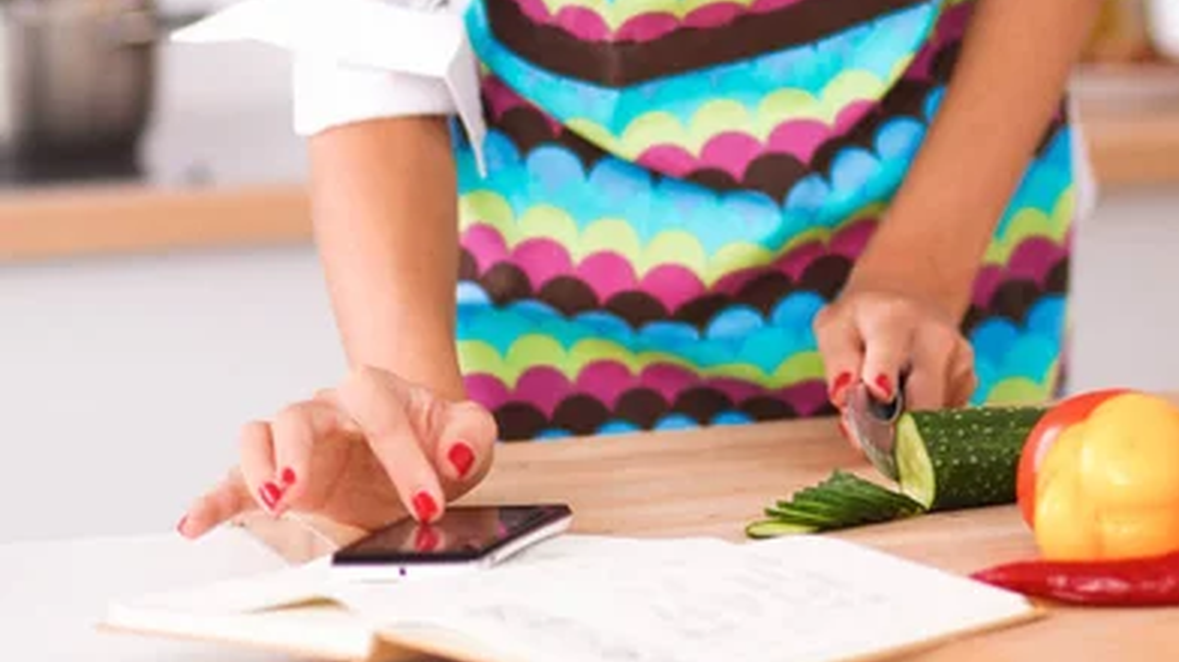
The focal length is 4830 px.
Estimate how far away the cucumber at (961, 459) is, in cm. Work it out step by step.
Edges: (898, 418), (1040, 418)
Physical size parallel to the image plane ≈ 5.4 cm
Size in the image = 1040 - 898 = 142 px
Distance = focal length * physical size / size in the image = 4830 * 5.4 / 142 = 183.7 cm
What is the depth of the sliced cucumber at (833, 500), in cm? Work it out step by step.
Edges: (745, 530), (917, 502)
Physical size parallel to the image plane ≈ 6.5 cm
Size in the image = sqrt((917 - 745)^2 + (530 - 502)^2) = 174 px
Distance = focal length * physical size / size in the image = 4830 * 6.5 / 174 = 180.4 cm
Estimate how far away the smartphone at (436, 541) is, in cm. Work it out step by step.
Edges: (333, 553), (569, 524)
Physical size parallel to the image plane ≈ 8.6 cm
Size in the image = sqrt((569 - 333)^2 + (553 - 524)^2) = 238 px
Distance = focal length * physical size / size in the image = 4830 * 8.6 / 238 = 174.5 cm
